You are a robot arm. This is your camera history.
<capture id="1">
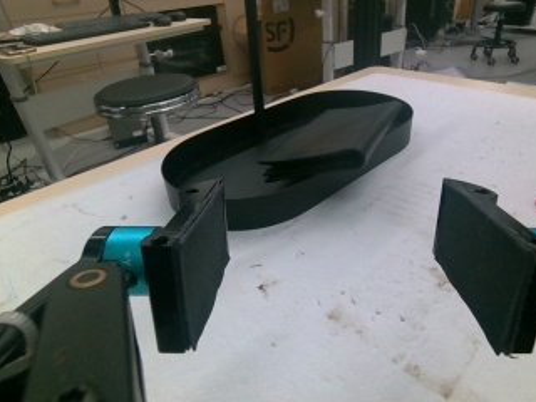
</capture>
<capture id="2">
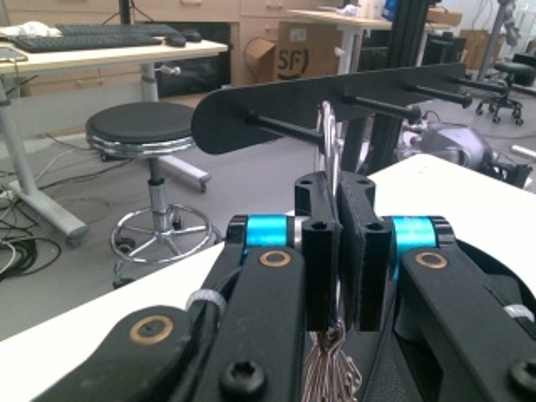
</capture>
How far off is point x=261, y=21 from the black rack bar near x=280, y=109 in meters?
2.681 metres.
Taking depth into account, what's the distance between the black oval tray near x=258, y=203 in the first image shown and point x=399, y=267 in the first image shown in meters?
0.112 metres.
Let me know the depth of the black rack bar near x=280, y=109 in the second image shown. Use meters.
0.156 metres.
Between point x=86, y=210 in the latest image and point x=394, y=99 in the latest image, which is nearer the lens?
Point x=394, y=99 in the latest image.
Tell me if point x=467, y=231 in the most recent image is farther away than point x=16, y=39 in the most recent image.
No.
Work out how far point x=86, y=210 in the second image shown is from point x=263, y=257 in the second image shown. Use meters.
1.634 metres.
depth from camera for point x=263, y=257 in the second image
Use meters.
0.075 metres.
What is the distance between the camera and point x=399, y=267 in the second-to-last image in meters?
0.238 metres.
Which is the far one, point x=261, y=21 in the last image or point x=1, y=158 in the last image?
Point x=261, y=21 in the last image.
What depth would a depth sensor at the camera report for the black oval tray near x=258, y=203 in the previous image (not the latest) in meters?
0.279 metres.
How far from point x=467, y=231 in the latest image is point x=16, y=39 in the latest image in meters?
1.331 metres.
